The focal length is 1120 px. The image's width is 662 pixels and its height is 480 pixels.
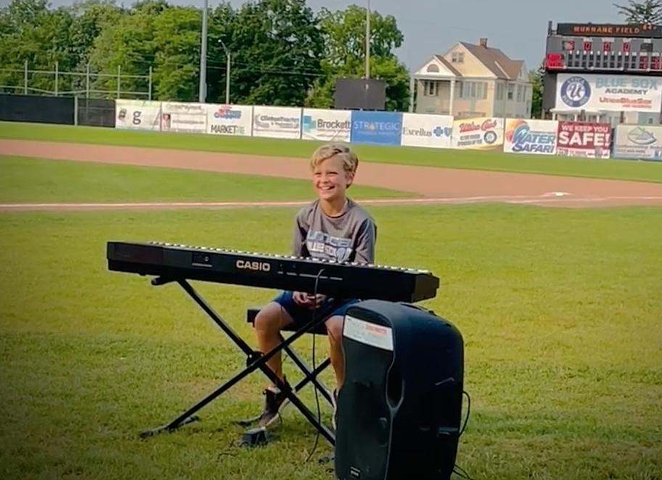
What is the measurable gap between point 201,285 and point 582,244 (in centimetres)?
289

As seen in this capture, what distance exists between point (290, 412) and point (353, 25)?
1594 mm

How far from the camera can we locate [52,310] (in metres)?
5.25

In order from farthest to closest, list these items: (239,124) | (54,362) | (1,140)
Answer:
(239,124) > (1,140) > (54,362)

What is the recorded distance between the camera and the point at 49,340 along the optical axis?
4.73 m

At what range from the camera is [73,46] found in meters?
4.63

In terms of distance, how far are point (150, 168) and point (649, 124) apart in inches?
104

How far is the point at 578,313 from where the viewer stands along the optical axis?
18.9 feet

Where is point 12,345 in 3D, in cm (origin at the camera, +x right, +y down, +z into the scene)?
(-132, 43, 461)

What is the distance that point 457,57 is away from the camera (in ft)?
14.9

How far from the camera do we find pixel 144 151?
6.47 meters

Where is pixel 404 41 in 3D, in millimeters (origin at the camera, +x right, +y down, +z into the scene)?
(296, -797, 4470)

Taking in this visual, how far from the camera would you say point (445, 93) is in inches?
187

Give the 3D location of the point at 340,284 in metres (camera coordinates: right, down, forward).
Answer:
(0.03, 0.12, 3.11)

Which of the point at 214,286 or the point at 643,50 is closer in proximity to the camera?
the point at 643,50

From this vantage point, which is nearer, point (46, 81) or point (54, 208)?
point (46, 81)

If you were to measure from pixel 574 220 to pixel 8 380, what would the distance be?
5.45m

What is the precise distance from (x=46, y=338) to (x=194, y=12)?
1.51 metres

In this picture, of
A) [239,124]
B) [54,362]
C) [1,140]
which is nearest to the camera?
[54,362]

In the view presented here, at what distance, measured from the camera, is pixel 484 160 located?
30.2 ft

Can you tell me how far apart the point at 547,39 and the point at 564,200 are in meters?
4.82

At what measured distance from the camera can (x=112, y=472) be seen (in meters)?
3.25

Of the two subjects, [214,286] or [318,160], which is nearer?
[318,160]
